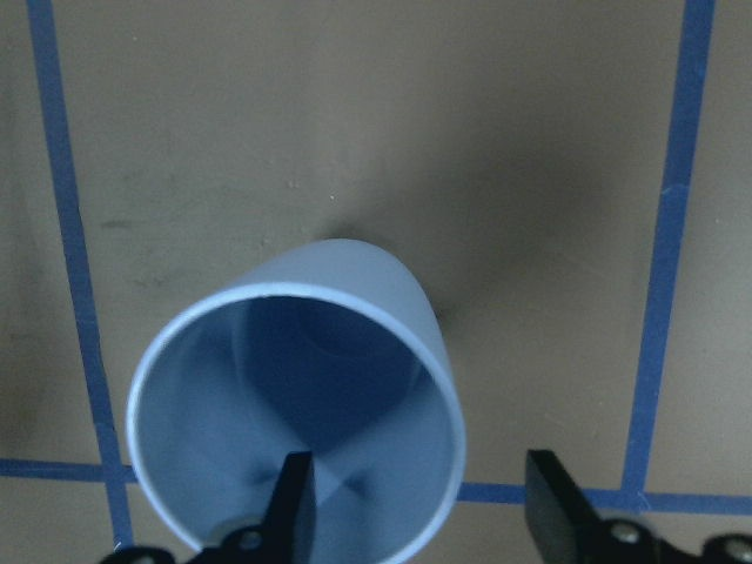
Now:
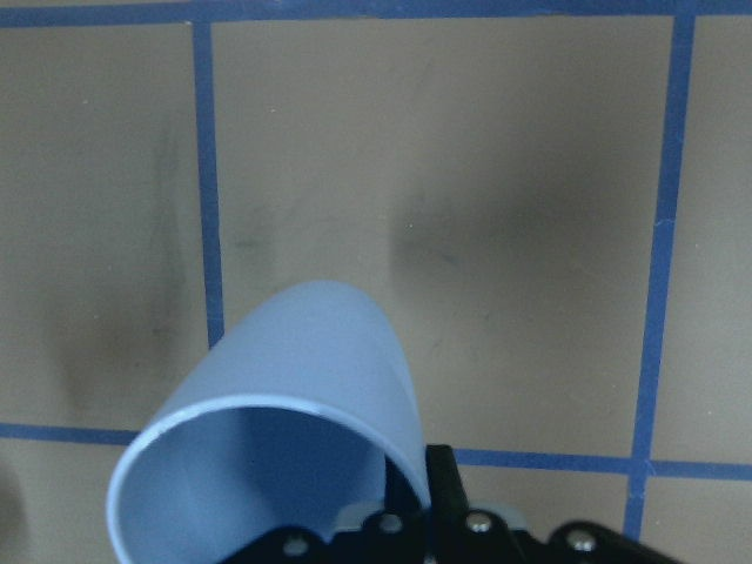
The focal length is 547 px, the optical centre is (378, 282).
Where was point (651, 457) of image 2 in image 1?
[645, 489]
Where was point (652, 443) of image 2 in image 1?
[648, 472]
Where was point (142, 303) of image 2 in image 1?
out of view
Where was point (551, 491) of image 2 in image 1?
[521, 528]
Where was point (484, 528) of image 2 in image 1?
on the gripper
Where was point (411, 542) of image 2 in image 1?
on the gripper
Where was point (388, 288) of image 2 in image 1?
hidden
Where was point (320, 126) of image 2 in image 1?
[202, 59]
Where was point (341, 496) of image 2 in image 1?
out of view
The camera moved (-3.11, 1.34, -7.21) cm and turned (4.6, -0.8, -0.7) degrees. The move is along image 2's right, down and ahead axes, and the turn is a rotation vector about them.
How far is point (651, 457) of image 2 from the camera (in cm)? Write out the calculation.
In image 1: (645, 489)
Lens distortion: small
Without the rotation = (645, 489) rotated by (-4.6, 0.8, 0.7) degrees = (661, 546)
Shift in y = 546 - 457 = 89 px
Pixels from centre = 546 - 282 = 264 px
Depth = (focal length * move down - pixels from centre * move ahead) / shift = (547 * 1.34 - 264 * (-7.21)) / 89 = (732.98 - (-1903.44)) / 89 = 2636.42 / 89 = 29.6 cm
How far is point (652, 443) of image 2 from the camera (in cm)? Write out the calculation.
In image 1: (648, 472)
Lens distortion: small
Without the rotation = (648, 472) rotated by (-4.6, 0.8, 0.7) degrees = (664, 528)
Shift in y = 528 - 443 = 85 px
Pixels from centre = 528 - 282 = 246 px
Depth = (focal length * move down - pixels from centre * move ahead) / shift = (547 * 1.34 - 246 * (-7.21)) / 85 = (732.98 - (-1773.66)) / 85 = 2506.64 / 85 = 29.5 cm
